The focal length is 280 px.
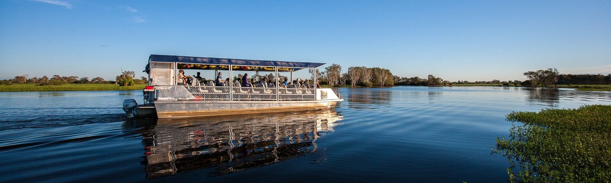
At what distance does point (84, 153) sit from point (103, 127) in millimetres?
4179

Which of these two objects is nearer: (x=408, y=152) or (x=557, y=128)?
(x=408, y=152)

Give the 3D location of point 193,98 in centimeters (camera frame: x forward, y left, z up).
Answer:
(1283, 522, -33)

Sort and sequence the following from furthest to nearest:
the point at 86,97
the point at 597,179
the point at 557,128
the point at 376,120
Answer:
the point at 86,97 → the point at 376,120 → the point at 557,128 → the point at 597,179

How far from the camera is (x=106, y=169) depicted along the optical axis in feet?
17.8

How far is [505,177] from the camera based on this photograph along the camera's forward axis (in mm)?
5262

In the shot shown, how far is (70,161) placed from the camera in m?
5.94

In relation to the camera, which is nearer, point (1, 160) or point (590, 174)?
point (590, 174)

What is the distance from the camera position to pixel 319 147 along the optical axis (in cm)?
754

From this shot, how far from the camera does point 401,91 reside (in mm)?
55625

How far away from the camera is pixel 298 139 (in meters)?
8.41

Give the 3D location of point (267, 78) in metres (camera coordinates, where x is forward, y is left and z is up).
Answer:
(16.03, 2.23, 0.73)

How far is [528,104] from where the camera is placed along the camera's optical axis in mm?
23656

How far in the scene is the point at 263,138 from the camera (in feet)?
28.0

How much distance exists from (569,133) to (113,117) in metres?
17.7

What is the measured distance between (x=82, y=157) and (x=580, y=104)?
32664 millimetres

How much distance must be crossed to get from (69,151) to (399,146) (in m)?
8.47

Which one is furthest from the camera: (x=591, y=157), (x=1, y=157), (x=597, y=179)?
(x=1, y=157)

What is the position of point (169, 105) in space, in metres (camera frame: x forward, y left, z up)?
(12.30, 6.06, -0.62)

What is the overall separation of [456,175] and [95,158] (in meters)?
7.67

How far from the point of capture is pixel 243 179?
4977 mm

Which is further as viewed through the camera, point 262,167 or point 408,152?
point 408,152

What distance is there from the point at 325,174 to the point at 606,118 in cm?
1203
